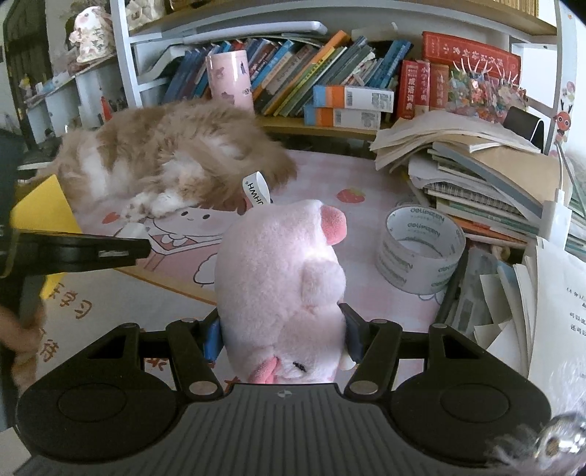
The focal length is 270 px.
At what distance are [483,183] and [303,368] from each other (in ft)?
0.937

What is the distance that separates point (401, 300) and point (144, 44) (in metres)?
0.843

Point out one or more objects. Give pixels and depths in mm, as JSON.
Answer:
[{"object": "pink plush pig", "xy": [281, 270], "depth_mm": 109}]

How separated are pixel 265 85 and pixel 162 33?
0.390 metres

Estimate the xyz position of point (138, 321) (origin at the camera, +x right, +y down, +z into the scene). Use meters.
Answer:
(-0.136, 0.073, 0.226)

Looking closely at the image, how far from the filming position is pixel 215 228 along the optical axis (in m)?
0.328

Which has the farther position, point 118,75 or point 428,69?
point 118,75

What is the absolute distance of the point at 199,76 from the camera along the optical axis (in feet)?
1.861

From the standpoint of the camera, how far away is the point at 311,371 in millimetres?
103

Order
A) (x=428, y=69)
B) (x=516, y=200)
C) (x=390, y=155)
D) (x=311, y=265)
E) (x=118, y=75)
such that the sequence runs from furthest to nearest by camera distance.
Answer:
(x=118, y=75), (x=428, y=69), (x=390, y=155), (x=516, y=200), (x=311, y=265)

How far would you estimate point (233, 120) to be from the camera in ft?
1.390

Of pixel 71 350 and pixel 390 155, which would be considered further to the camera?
pixel 390 155

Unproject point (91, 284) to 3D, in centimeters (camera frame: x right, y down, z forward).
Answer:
(-22.9, 4.8, 26.5)

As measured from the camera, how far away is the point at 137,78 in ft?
1.819

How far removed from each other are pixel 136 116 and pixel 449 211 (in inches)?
21.55

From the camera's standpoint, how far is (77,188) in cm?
38.2

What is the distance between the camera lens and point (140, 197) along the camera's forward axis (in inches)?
13.89

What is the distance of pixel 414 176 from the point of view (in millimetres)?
294
